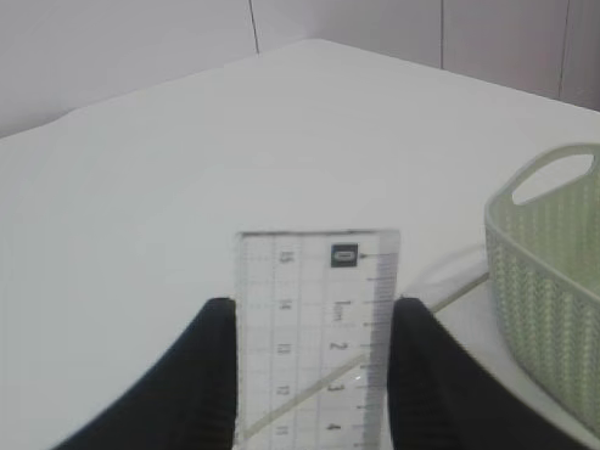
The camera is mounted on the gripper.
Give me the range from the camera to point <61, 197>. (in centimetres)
55.8 cm
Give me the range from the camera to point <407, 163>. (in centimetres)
53.9 cm
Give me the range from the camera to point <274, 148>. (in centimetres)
59.4 cm
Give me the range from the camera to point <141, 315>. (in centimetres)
40.3 cm
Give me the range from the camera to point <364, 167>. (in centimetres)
54.2 cm
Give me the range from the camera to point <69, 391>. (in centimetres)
35.5 cm
